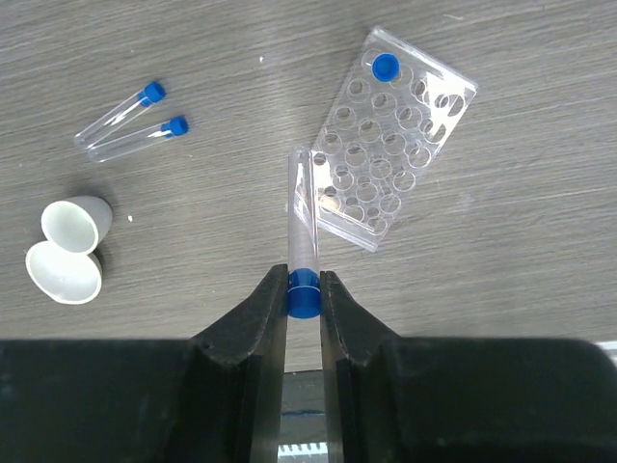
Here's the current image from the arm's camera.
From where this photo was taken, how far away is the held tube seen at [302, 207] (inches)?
6.3 inches
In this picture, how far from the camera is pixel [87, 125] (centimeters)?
29.1 centimeters
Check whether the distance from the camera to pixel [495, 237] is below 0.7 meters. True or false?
true
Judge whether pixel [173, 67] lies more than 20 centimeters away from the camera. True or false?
true
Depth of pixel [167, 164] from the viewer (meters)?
0.300 meters
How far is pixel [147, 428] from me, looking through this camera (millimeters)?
30 millimeters
